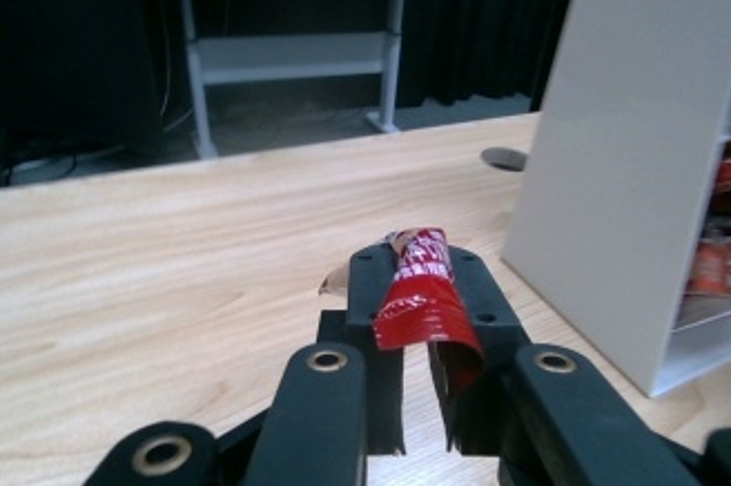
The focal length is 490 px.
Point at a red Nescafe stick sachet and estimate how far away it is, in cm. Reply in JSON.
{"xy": [420, 317], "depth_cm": 8.0}
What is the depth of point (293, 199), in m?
0.371
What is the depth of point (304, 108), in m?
2.114
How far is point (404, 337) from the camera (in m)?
0.079
